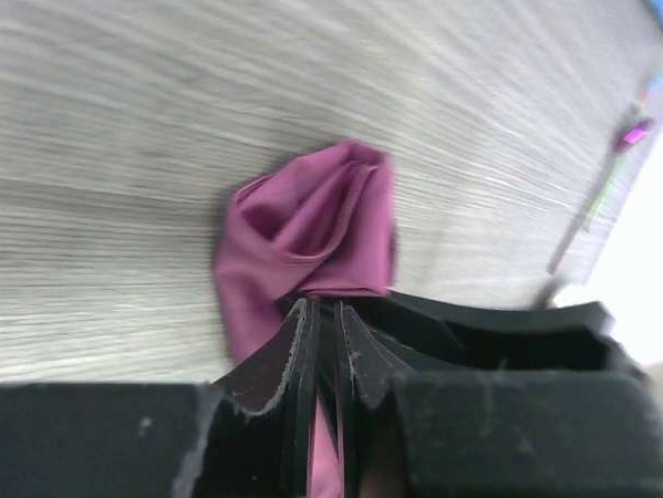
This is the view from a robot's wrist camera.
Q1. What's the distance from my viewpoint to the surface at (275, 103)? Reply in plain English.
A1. Maybe 16.7 centimetres.

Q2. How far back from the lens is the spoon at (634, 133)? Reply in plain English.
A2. 49.6 centimetres or so.

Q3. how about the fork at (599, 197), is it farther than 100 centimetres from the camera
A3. no

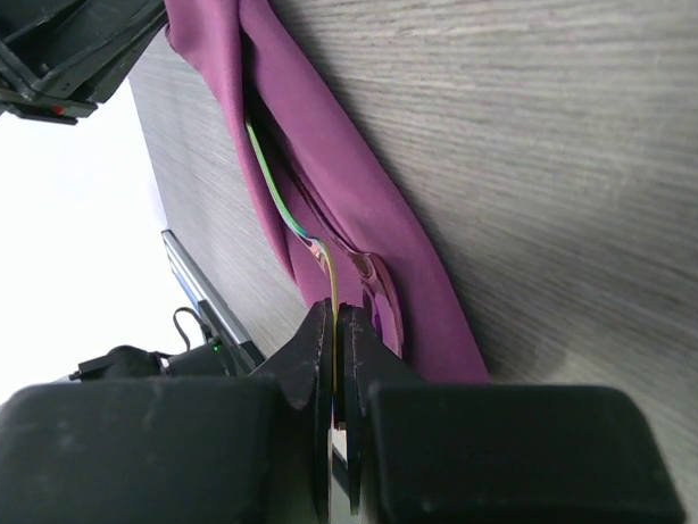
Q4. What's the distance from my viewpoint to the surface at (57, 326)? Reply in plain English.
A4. Maybe 68.7 centimetres.

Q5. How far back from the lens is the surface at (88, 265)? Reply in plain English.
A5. 67.3 centimetres or so.

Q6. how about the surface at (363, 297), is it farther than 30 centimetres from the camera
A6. no

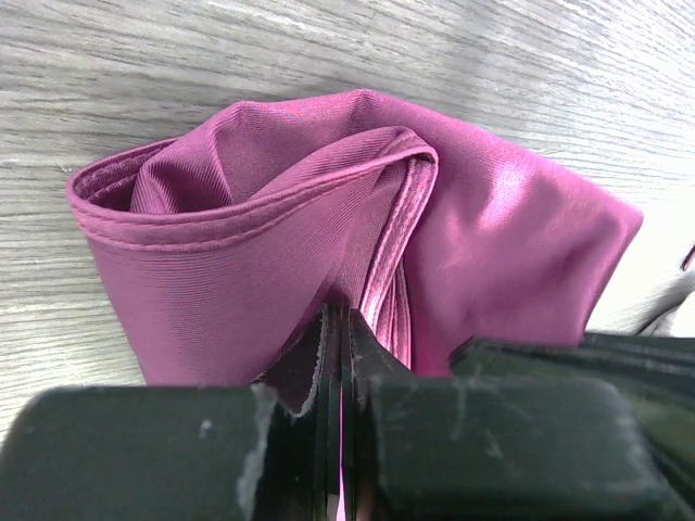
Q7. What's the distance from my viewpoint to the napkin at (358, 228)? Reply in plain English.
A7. Maybe 12.7 centimetres.

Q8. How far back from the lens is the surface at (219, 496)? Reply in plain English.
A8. 2.9 centimetres or so.

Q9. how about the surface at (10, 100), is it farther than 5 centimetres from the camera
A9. yes

